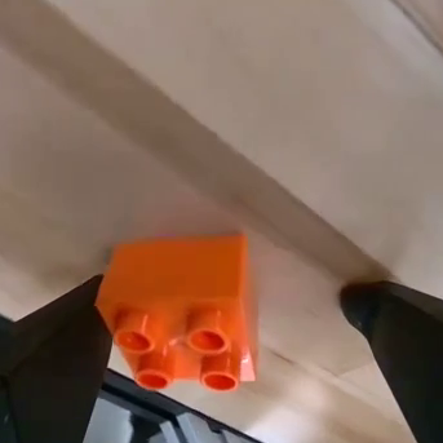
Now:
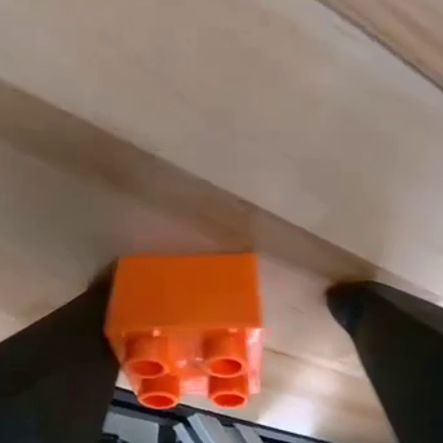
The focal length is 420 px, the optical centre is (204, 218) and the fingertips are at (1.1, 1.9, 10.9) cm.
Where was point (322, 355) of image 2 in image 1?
[326, 369]
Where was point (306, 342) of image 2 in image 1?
[313, 352]
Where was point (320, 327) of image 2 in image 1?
[330, 335]
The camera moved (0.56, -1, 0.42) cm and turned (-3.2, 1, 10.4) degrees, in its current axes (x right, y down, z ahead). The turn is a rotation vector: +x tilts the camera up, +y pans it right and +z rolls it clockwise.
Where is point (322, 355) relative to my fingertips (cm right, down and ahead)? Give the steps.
In image 1: (326, 369)
Lens distortion: small
With the camera's turn undone = (326, 369) rotated by (3.2, -1, -10.4) degrees = (339, 319)
Parallax in y = 319 - 355 = -36 px
Pixels from centre = 319 - 218 = 101 px
Depth = (focal length × move down - pixels from centre × move ahead) / parallax = (420 × (-1) - 101 × 0.42) / (-36) = (-420 - 42.42) / (-36) = -462.42 / (-36) = 12.8 cm
Right of the camera = (x - centre x) × depth / focal length = (322 - 204) × 12.8 / 420 = 3.6 cm
Down from the camera = (y - centre y) × depth / focal length = (355 - 218) × 12.8 / 420 = 4.2 cm
Offset = (right, down, depth) - fingertips = (3.6, 4.2, 12.8) - (1.1, 1.9, 10.9) = (2.5, 2.3, 1.9) cm
Between the fingers? no
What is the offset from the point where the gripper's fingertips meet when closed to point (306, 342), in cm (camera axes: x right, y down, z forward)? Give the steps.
In image 1: (313, 352)
Lens distortion: small
With the camera's turn undone = (313, 352) rotated by (3.2, -1, -10.4) degrees = (324, 305)
Parallax in y = 305 - 342 = -37 px
Pixels from centre = 305 - 218 = 87 px
Depth = (focal length × move down - pixels from centre × move ahead) / parallax = (420 × (-1) - 87 × 0.42) / (-37) = (-420 - 36.54) / (-37) = -456.54 / (-37) = 12.3 cm
Right of the camera = (x - centre x) × depth / focal length = (306 - 204) × 12.3 / 420 = 3.0 cm
Down from the camera = (y - centre y) × depth / focal length = (342 - 218) × 12.3 / 420 = 3.6 cm
Offset = (right, down, depth) - fingertips = (3.0, 3.6, 12.3) - (1.1, 1.9, 10.9) = (1.9, 1.7, 1.4) cm
Between the fingers? no
